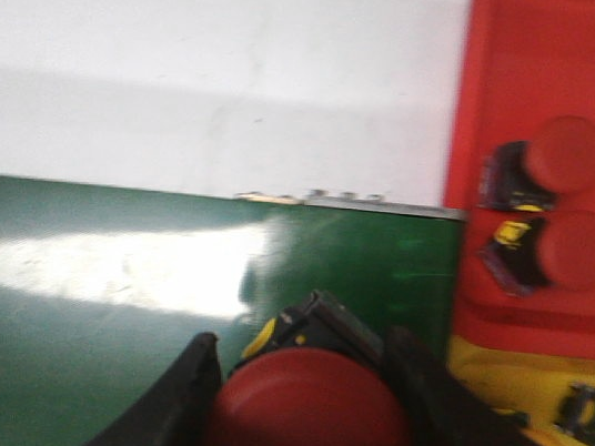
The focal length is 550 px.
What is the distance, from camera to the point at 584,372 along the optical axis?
31.0 centimetres

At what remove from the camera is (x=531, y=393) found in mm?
311

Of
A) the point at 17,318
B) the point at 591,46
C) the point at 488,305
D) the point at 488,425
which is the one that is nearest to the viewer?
the point at 488,425

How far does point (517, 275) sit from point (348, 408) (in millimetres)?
228

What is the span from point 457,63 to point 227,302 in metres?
0.209

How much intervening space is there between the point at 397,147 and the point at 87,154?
18.5cm

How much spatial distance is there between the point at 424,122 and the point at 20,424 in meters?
0.263

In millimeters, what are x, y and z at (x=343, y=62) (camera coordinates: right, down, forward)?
(29, -99, 340)

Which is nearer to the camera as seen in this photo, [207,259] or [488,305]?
[207,259]

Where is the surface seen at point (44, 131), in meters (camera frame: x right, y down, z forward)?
(-0.150, -0.054, 0.327)

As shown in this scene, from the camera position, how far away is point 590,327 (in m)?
0.295

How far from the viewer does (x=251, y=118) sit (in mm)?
331

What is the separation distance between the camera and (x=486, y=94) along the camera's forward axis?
332mm

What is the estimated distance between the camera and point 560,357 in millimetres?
308

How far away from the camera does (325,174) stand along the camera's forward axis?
0.327 m

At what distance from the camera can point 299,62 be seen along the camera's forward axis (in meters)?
0.339

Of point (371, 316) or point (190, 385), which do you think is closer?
point (190, 385)
